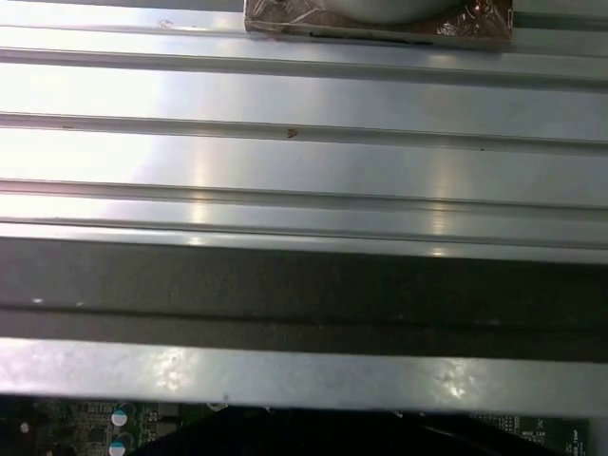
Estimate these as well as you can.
Could you check if point <408, 237> is closer to the camera than 50 centimetres? Write 1 for yes and 0 for no. Answer: 1
is point <384, 85> further away than 50 centimetres from cam
Write 1 for yes and 0 for no. Answer: 0
Estimate depth: point <468, 185>. Answer: 22.3 centimetres
